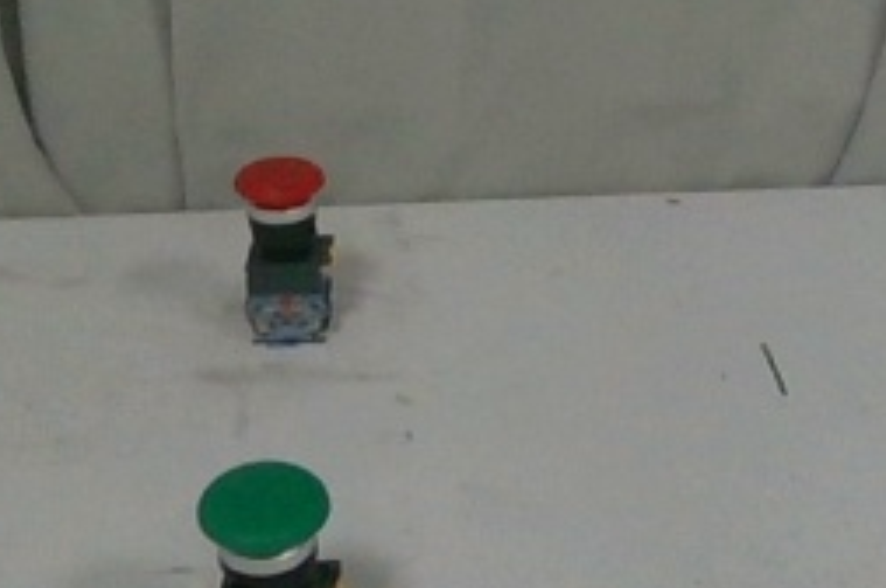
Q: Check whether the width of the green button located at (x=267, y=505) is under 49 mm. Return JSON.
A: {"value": true}
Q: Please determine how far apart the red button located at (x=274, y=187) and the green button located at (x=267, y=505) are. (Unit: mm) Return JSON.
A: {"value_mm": 210}
